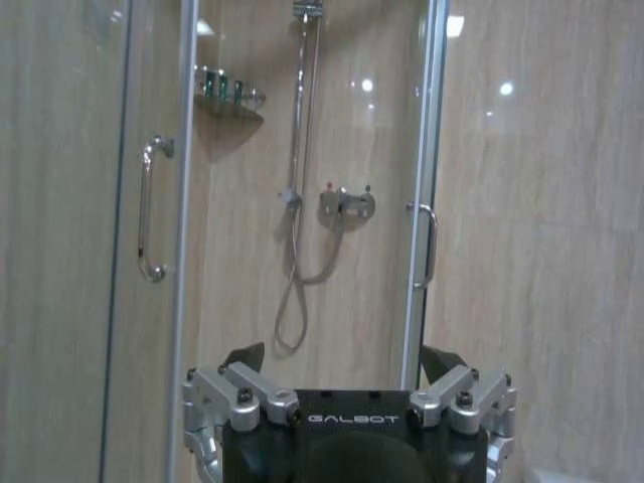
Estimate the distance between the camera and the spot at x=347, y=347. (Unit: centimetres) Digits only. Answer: 118.8
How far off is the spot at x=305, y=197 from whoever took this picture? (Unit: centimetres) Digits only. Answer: 123.4
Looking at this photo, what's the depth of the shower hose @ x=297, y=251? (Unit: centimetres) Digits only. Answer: 123.1
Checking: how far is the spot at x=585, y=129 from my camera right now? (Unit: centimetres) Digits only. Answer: 108.2
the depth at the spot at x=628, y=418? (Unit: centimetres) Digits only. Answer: 103.3
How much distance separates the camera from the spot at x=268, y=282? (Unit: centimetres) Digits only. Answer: 124.6
